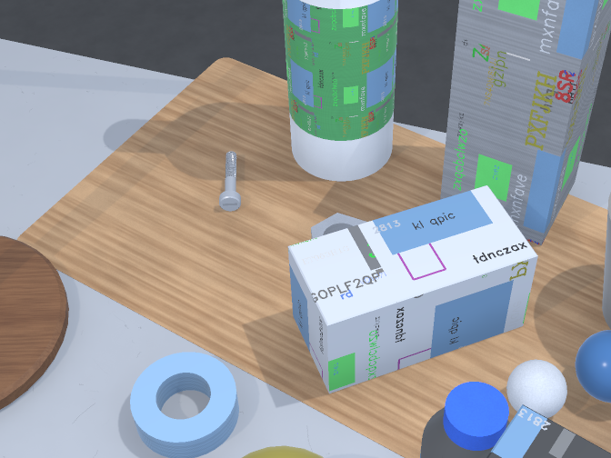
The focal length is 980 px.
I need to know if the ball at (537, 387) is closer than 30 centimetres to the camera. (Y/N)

N

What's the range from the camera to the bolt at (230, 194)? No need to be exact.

approximately 69 centimetres

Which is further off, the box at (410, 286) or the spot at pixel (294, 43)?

the spot at pixel (294, 43)

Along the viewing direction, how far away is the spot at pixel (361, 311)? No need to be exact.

approximately 55 centimetres

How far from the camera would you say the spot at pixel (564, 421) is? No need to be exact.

approximately 58 centimetres

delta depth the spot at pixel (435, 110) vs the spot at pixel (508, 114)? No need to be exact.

approximately 118 centimetres

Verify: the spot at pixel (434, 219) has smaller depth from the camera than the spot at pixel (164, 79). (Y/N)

Y

